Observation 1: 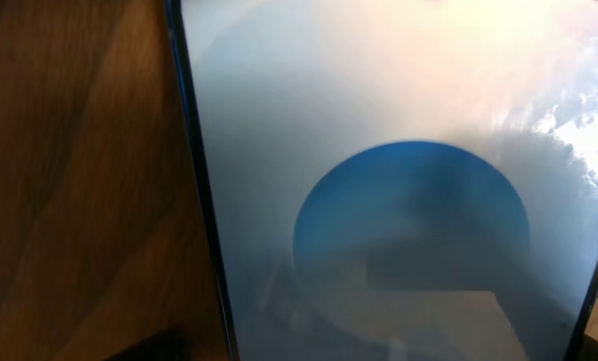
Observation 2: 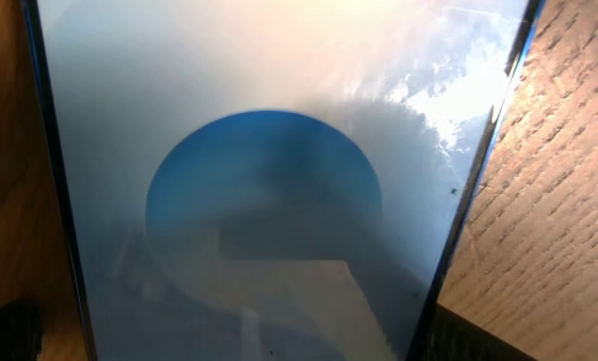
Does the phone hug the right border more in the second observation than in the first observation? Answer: no
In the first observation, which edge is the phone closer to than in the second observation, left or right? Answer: right
